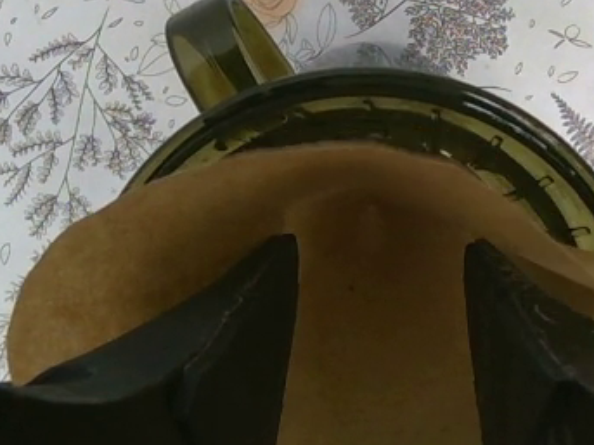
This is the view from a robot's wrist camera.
How far would I have to move to get from the coffee filter @ (x=108, y=264) to the dripper @ (x=404, y=99) in a straight line (centimeters)? Format: JSON -> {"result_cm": 6.0}
How far would I have to move to get from the spot at (x=529, y=179) to the spot at (x=210, y=419) in a straight line (centimeters)? Format: JSON -> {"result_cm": 7.4}
How far would I have to move to get from the spot at (x=148, y=419) to the spot at (x=201, y=232) in a straight line (centimeters)? Format: JSON -> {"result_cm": 6.7}
